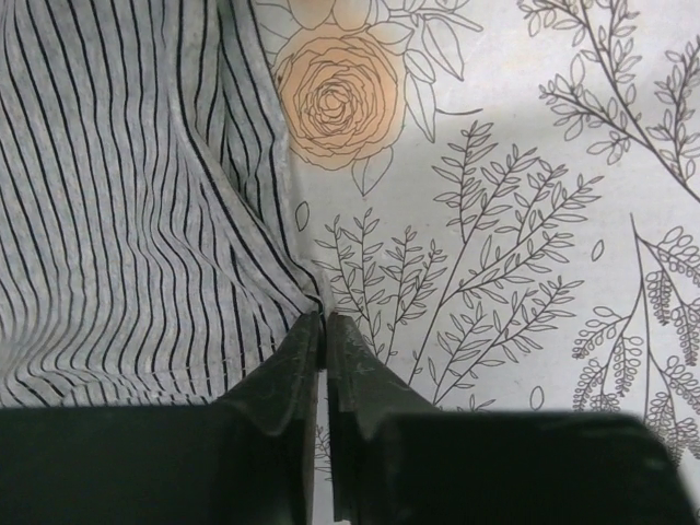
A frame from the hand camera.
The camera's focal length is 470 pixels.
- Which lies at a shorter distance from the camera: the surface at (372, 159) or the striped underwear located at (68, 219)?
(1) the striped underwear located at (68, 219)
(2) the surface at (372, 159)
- 2
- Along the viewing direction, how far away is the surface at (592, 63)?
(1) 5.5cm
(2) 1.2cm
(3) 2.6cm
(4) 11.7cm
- 4
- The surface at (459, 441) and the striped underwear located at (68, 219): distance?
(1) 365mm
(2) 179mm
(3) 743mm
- 2
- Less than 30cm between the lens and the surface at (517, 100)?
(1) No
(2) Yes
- 2
